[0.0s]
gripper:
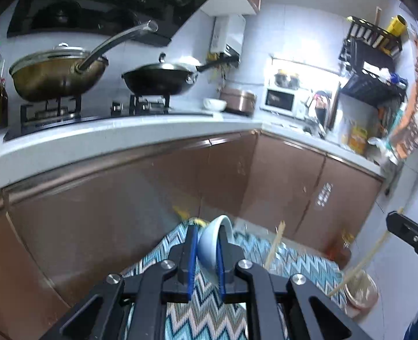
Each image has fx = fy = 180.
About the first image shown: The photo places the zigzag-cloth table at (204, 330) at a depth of 10 inches.
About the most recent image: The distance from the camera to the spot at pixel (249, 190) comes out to 48 inches.
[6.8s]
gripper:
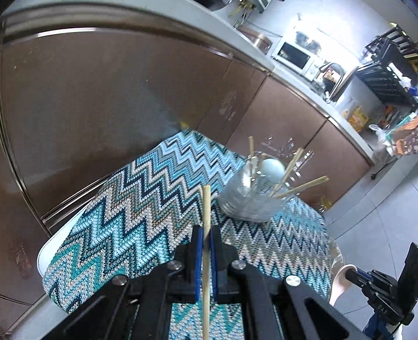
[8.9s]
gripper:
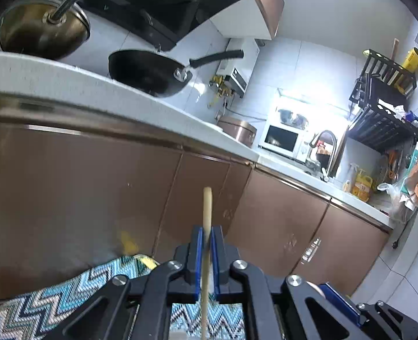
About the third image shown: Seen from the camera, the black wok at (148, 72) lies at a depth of 18 inches.
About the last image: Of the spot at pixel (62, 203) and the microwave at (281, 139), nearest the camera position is the spot at pixel (62, 203).
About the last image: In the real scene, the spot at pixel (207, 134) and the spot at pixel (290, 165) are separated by 43 inches, point to point.
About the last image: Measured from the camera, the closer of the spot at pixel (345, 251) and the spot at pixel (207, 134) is the spot at pixel (207, 134).
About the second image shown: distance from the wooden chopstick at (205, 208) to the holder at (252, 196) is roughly 9 inches
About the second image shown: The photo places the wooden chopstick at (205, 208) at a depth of 5 inches.
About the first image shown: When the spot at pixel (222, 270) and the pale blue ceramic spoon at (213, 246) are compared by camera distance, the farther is the pale blue ceramic spoon at (213, 246).
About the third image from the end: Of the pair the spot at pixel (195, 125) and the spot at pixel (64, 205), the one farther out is the spot at pixel (195, 125).
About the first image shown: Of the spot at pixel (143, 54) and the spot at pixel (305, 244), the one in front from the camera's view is the spot at pixel (143, 54).
